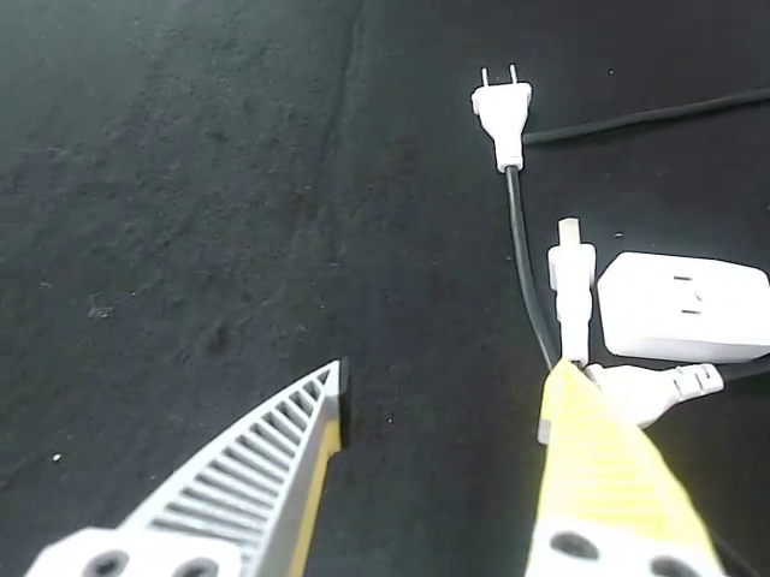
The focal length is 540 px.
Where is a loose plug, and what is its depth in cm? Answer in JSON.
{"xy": [503, 112], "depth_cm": 22.6}
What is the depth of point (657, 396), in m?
0.158
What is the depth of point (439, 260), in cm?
19.9
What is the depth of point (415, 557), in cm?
15.2
